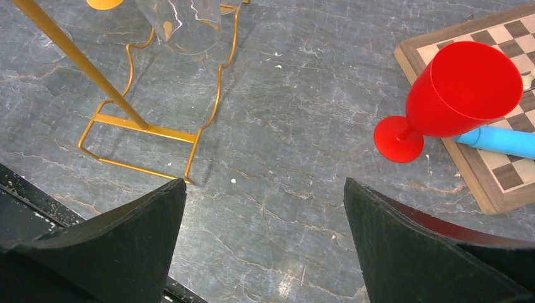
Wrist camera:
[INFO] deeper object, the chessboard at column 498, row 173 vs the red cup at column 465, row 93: chessboard
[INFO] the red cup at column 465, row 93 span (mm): 177
